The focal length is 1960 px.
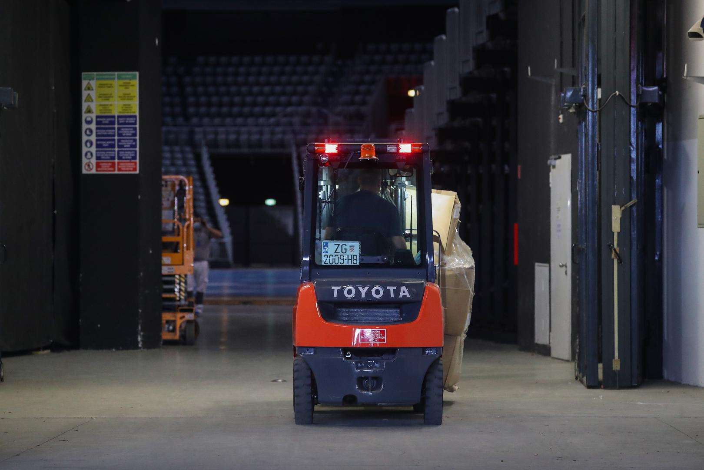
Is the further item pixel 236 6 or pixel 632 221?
pixel 236 6

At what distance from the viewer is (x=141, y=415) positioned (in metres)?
14.9

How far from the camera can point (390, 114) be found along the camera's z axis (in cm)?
4697

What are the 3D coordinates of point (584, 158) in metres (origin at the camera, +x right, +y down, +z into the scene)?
(2.07, -0.68, 17.42)

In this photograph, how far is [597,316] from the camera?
17203 mm

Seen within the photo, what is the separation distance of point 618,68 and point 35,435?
21.2 ft

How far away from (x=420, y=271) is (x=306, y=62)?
59.9 meters

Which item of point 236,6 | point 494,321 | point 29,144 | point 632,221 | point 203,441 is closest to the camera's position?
point 203,441

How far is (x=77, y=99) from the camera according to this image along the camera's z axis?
77.6ft

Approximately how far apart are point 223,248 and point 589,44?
47.9 metres

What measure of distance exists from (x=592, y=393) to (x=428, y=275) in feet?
12.1

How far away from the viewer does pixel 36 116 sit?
22.6m

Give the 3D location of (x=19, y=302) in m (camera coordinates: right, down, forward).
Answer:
(-3.74, 0.76, 22.03)

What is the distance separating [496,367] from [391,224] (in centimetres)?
674

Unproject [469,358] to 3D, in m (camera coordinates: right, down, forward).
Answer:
(1.31, 1.38, 21.92)

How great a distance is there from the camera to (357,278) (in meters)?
13.5

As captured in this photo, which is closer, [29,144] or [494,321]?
[29,144]

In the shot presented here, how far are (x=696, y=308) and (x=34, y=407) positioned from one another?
590 centimetres

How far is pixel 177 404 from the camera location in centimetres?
1592

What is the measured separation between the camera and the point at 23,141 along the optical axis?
72.6ft

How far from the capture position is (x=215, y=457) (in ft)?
38.8

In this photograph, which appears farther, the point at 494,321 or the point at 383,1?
the point at 383,1

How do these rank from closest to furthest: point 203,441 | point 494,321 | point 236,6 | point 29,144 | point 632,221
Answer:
point 203,441 → point 632,221 → point 29,144 → point 494,321 → point 236,6
